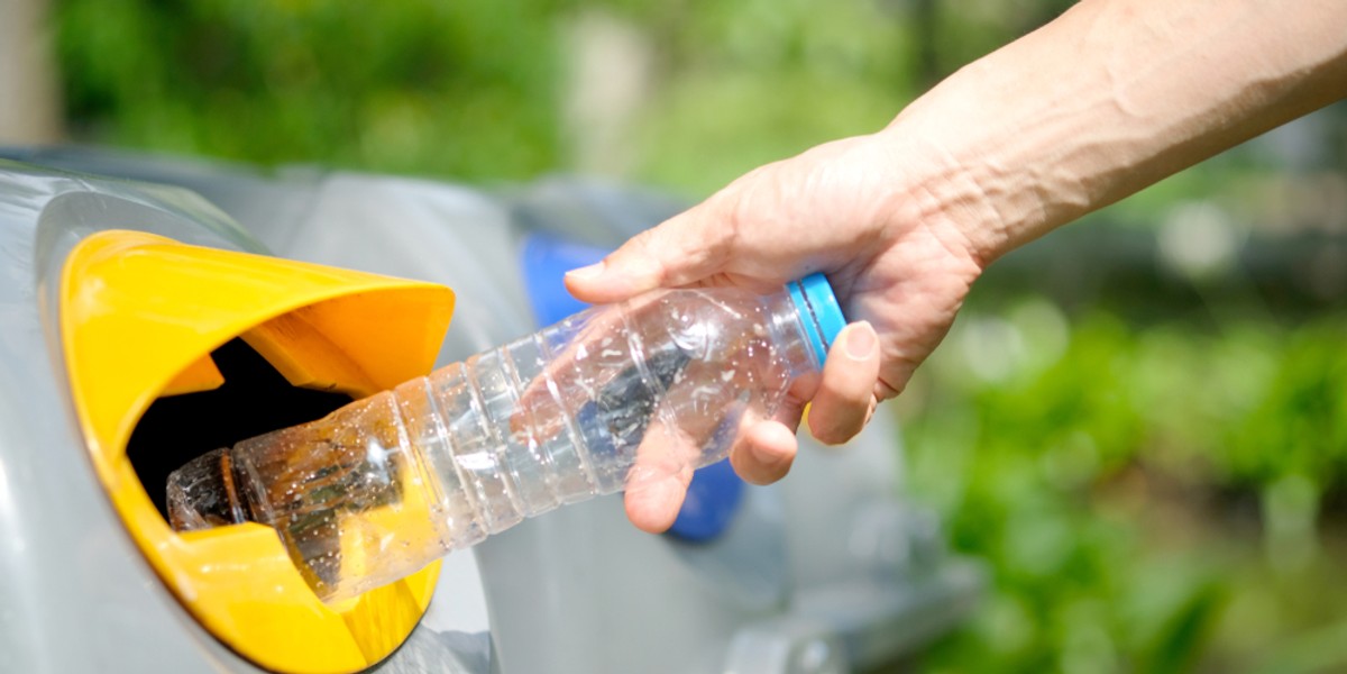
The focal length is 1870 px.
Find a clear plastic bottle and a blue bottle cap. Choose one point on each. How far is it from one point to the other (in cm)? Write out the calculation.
Clear plastic bottle: at (513, 431), depth ≈ 62.1 cm
Blue bottle cap: at (817, 311), depth ≈ 61.6 cm
Offset across the image ≈ 10.8 cm
Depth offset = 62.1 − 61.6 = 0.5 cm
Distance = √(offset across the image² + depth offset²) = √(10.8² + 0.5²) = 10.8 cm
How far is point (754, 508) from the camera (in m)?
0.77
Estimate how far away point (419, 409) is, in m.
0.59
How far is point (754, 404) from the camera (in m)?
0.65
